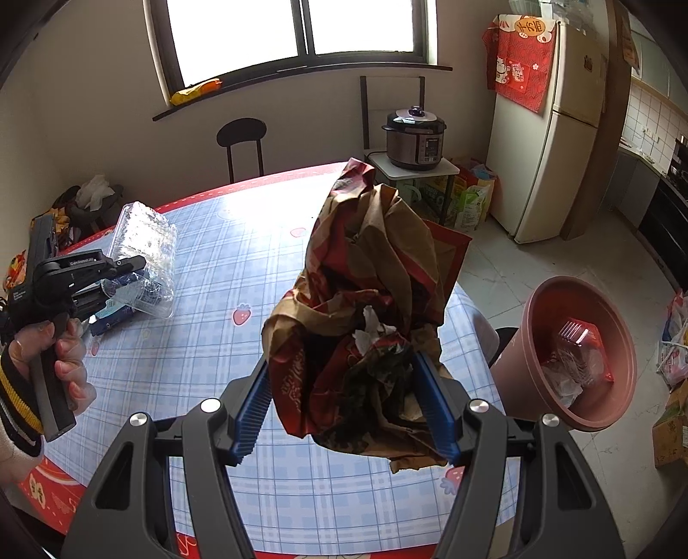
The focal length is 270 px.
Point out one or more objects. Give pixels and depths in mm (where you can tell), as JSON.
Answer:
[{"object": "crumpled brown-and-red paper bag", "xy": [370, 293], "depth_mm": 90}, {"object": "fridge", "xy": [555, 129]}, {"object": "pink trash bin", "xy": [576, 353]}, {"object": "table", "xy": [224, 370], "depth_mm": 267}, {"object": "chair", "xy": [241, 138], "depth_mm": 983}, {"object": "pressure cooker", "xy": [415, 138], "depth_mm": 990}]

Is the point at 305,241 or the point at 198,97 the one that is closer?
the point at 305,241

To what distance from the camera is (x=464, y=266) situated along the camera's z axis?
4.294 ft

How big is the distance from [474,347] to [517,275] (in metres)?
1.332

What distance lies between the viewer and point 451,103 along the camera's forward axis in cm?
120.3

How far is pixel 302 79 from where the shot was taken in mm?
986

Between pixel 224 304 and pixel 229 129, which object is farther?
pixel 229 129

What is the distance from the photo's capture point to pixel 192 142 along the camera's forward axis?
41.25 inches

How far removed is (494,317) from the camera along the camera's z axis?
1.097 m

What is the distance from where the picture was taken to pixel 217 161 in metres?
1.171

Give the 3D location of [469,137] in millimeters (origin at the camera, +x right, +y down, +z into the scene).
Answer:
(832, -971, 1390)

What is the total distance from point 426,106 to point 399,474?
163.7 centimetres

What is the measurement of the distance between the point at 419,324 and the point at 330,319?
39 mm

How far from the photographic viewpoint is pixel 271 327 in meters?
0.090

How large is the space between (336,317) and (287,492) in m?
0.204

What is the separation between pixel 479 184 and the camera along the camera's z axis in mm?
1323

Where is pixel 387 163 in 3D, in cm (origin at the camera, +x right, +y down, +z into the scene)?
(22.5, -61.1, 120.4)

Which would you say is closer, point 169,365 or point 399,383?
point 399,383
